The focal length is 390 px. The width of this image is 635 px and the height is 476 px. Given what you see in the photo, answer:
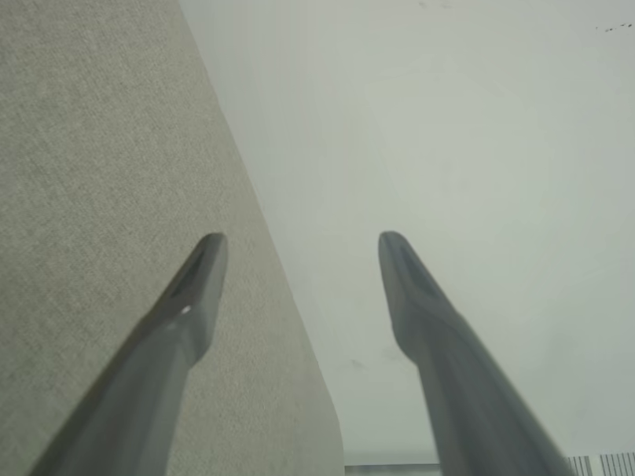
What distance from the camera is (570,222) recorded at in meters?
0.699

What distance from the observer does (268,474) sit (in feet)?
1.127

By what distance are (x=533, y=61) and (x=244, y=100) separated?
435mm

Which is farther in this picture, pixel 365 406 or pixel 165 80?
pixel 365 406

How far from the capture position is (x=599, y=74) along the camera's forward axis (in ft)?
1.800

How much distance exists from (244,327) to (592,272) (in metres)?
0.744

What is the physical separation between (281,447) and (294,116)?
0.456 m

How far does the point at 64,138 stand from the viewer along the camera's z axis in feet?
0.592

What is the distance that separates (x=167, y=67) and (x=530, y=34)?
503mm

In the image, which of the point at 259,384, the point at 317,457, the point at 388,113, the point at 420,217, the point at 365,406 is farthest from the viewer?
the point at 365,406

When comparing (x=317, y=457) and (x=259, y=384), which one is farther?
(x=317, y=457)

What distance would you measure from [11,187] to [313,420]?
1.505 ft

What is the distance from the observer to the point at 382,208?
0.696 m

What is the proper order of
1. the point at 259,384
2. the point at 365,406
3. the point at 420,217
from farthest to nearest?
1. the point at 365,406
2. the point at 420,217
3. the point at 259,384

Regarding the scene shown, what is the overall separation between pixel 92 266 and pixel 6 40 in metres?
0.107

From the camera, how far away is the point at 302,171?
0.661 meters

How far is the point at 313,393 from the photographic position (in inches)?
21.38

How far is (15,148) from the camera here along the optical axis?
15.4 centimetres

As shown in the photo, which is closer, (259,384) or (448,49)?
(259,384)

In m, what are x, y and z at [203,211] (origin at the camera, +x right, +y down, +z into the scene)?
(-0.091, -0.021, 0.304)

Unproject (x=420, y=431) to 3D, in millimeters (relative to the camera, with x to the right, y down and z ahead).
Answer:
(291, 553, 1119)

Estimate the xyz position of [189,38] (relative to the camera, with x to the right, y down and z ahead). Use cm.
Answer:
(-12.1, -18.8, 34.7)

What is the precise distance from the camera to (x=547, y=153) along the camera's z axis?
0.624 metres
